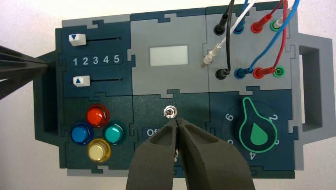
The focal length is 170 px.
Does the white display at (169, 55) stretch wider than 1 centimetre?
=> Yep
From the image, estimate how long the white display at (169, 55) really is. No need to be exact. Tell me briefly.
=> close to 5 centimetres
How far are the white display at (169, 55) and the top switch at (169, 112) from each other? No need to be exact. Tell me briefly.
=> approx 8 centimetres
